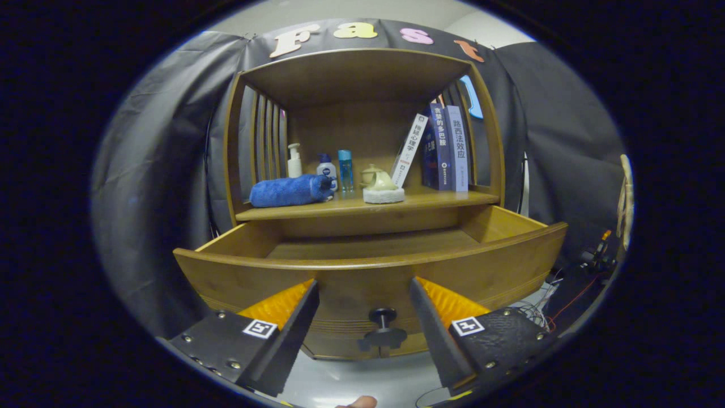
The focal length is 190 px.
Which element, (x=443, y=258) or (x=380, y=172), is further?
(x=380, y=172)

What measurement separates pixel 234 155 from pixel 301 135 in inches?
14.23

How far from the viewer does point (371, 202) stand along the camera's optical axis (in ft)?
1.084

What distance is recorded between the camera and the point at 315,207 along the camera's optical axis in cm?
33.7

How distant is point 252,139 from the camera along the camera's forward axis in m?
0.358

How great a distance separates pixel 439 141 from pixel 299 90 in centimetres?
43.4

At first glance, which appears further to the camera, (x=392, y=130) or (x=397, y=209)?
(x=392, y=130)

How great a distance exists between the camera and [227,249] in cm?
23.7

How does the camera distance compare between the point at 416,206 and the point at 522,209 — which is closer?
the point at 416,206

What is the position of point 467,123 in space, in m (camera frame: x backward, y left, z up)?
(-0.363, -0.252, 0.251)

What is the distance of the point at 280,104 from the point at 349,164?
353 millimetres

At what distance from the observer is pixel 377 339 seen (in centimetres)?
11.3

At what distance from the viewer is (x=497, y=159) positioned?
29.6cm

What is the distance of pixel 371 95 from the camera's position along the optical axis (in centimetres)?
51.2

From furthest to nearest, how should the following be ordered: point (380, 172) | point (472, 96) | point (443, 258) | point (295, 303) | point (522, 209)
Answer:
point (522, 209)
point (472, 96)
point (380, 172)
point (443, 258)
point (295, 303)

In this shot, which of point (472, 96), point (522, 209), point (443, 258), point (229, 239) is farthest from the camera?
point (522, 209)

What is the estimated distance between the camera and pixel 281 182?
1.185 feet

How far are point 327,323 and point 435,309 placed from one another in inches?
4.93

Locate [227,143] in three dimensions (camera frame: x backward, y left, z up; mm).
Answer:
(-259, 267, 151)

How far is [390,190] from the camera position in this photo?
325 millimetres

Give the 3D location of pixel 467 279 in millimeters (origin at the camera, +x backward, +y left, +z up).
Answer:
(-151, -98, -76)

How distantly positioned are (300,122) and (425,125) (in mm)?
443

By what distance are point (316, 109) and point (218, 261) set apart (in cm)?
65.1
